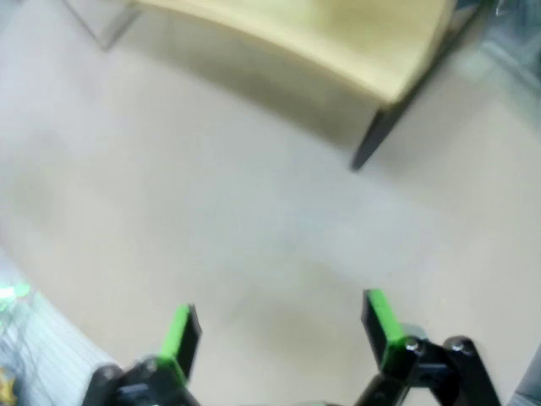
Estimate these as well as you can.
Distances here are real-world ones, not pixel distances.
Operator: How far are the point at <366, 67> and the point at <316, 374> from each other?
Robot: Somewhere around 321 millimetres.
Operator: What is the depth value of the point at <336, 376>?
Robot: The depth is 317 millimetres.
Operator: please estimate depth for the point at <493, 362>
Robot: The camera is 289 millimetres from the point at <493, 362>.
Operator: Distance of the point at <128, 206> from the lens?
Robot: Its depth is about 366 millimetres.
